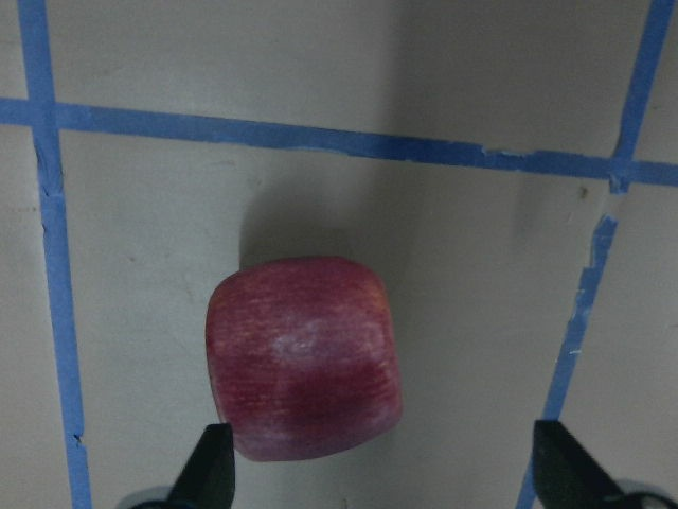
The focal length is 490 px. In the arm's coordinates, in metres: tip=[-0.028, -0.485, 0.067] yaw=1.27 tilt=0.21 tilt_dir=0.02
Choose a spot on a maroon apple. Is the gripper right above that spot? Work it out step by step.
Maroon apple: pixel (302, 363)
Spot straight below the gripper: (376, 414)
Offset right in the image ~ -0.024 m
Offset up in the image ~ 0.022 m
Image right, in the arm's axes = (cos(yaw), sin(yaw)) = (cos(1.27), sin(1.27)) = (0.296, 0.955)
Image up, in the arm's axes = (-sin(yaw), cos(yaw)) = (-0.955, 0.296)
Move = offset right * image right + offset up * image up = -0.024 * (0.296, 0.955) + 0.022 * (-0.955, 0.296) = (-0.028, -0.016) m
Goal = tip + move = (-0.028, -0.485) + (-0.028, -0.016) = (-0.056, -0.501) m
Distance to move = sqrt((-0.028)**2 + (-0.016)**2) = 0.032 m
Lined up (within 0.02 m)? 0.032 >= 0.02, so no
